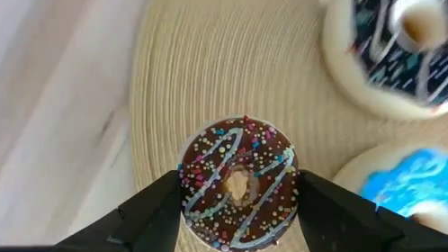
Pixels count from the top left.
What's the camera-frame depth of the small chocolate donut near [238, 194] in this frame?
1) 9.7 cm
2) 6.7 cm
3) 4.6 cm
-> 1) 9.7 cm
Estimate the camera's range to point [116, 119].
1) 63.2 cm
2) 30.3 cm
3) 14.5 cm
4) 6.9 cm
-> 3) 14.5 cm
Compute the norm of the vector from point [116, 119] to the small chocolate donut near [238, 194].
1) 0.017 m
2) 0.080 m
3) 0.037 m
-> 2) 0.080 m
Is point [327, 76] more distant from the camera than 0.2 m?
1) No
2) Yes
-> 1) No
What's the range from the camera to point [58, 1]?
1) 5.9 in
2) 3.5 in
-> 1) 5.9 in
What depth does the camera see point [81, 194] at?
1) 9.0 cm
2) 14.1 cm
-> 2) 14.1 cm
